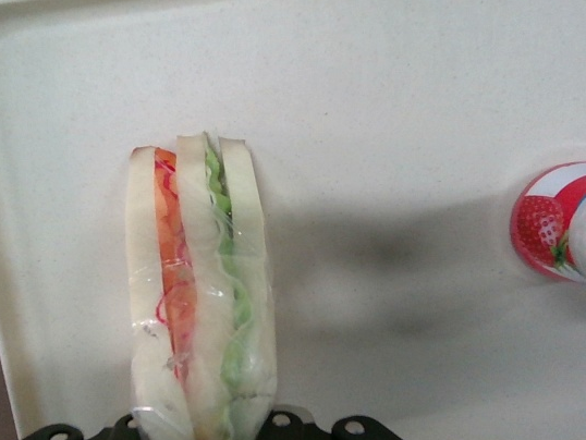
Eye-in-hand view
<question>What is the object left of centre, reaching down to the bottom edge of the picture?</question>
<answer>A wrapped sandwich</answer>
<question>Are my fingertips within 2.2 in of the tray at x=379, y=95? (Y/N)</question>
<answer>N.</answer>
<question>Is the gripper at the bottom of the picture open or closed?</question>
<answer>Open</answer>
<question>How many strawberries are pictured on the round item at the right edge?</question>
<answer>One strawberry is visible on it.</answer>
